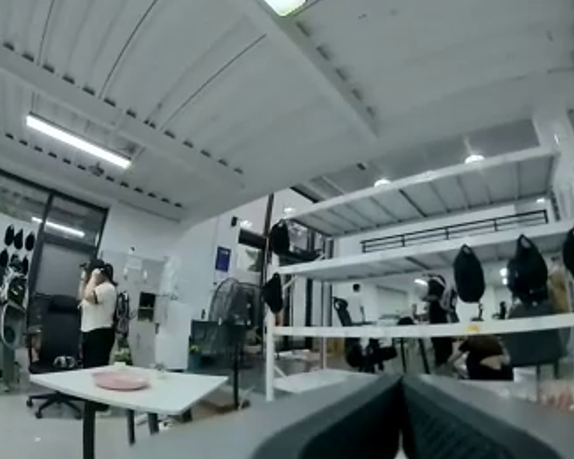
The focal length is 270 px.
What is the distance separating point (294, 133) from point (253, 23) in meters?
1.222

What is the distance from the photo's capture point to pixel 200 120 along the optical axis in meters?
2.770

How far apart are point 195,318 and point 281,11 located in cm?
434.7

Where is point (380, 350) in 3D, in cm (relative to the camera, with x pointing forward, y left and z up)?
(259.7, -94.0, -133.0)

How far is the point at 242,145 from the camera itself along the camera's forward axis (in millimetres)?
3103

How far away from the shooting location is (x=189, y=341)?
4.128 m

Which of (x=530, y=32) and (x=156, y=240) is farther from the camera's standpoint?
(x=156, y=240)

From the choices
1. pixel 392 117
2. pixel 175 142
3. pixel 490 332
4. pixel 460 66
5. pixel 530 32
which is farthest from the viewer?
pixel 175 142

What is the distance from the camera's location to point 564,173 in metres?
1.023

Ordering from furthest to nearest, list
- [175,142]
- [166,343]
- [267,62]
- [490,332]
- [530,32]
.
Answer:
[166,343] → [175,142] → [267,62] → [530,32] → [490,332]

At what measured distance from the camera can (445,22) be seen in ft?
4.331

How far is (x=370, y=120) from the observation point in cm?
228.8

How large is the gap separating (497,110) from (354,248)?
5.868m

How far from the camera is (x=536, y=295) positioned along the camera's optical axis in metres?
0.744

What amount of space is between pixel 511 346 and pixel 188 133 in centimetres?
354.9

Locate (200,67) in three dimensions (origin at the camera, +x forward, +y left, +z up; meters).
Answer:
(2.132, 0.782, 1.297)

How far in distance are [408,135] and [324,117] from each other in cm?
83.1

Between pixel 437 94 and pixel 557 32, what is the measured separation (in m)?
1.099

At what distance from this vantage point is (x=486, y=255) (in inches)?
49.80

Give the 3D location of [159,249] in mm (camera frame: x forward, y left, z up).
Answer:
(4403, 2031, -301)

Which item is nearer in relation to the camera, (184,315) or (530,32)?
(530,32)

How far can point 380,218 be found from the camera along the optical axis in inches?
78.32
